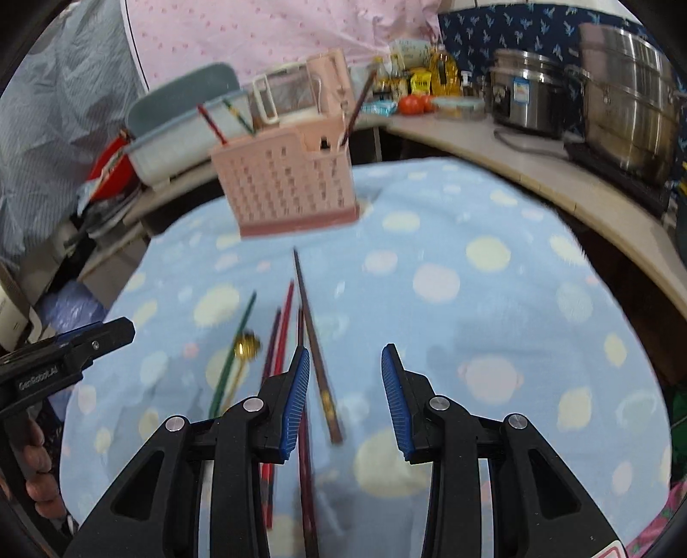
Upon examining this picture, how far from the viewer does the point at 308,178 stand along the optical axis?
0.319 metres

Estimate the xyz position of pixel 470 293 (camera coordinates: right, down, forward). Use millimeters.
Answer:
(120, 4, 236)

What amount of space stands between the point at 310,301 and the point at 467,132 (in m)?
0.615

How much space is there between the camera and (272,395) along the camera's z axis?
84 mm

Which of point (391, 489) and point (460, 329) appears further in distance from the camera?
point (460, 329)

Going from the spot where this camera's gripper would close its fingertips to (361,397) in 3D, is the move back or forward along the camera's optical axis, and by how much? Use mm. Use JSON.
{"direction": "forward", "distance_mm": 55}

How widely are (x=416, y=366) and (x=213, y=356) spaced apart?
0.190m

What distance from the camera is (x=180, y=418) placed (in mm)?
64

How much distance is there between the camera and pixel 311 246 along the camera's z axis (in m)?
0.335

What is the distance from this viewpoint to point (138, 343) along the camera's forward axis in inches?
10.30

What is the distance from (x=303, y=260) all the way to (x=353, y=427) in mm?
206

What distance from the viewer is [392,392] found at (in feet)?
0.311

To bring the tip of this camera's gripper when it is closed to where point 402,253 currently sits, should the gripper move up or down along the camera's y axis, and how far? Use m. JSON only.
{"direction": "up", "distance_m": 0.077}

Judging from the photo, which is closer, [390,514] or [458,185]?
[390,514]

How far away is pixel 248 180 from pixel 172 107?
29.15 inches

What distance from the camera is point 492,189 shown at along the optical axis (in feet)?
1.263

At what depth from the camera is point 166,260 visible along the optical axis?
0.395m

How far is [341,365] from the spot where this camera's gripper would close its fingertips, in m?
0.082

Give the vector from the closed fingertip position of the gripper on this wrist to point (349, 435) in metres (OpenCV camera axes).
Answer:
(0.002, 0.065, 0.036)

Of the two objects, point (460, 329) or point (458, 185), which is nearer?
point (460, 329)

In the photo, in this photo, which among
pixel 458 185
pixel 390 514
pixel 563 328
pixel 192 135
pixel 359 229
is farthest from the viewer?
pixel 192 135

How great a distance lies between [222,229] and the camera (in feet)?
1.402

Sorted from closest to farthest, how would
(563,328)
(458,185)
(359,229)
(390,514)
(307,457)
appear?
(390,514) → (307,457) → (563,328) → (359,229) → (458,185)

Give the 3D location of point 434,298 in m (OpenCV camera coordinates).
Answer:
(0.084, 0.009, 0.241)

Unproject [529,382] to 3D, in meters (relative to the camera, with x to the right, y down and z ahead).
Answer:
(0.143, 0.073, 0.162)

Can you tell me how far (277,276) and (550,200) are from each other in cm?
43.4

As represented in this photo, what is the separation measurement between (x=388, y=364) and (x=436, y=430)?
0.041 metres
